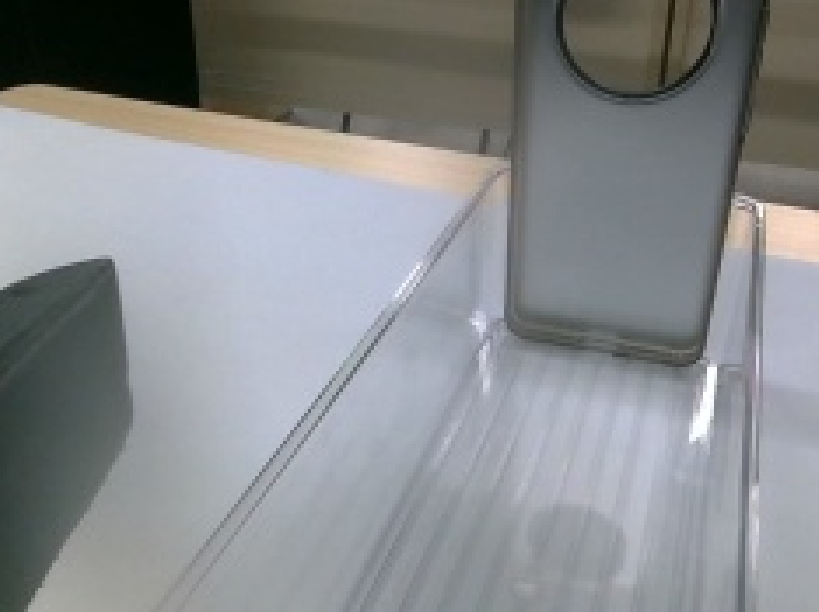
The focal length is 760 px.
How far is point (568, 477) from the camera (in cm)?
25.2
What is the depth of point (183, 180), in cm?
45.8
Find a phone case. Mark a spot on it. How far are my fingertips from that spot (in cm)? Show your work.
Where the fingertips would meet: pixel (485, 277), depth ≈ 11.2 cm
Phone case: pixel (638, 131), depth ≈ 26.6 cm
Forward = object depth − fingertip depth = 26.6 − 11.2 = 15.4 cm
Right of the fingertips ≈ 6.6 cm
Down from the fingertips ≈ -4.2 cm
Straight-line distance = √(forward² + right² + down²) = √(15.4² + 6.6² + (-4.2)²) = 17.3 cm
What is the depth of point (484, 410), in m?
0.28
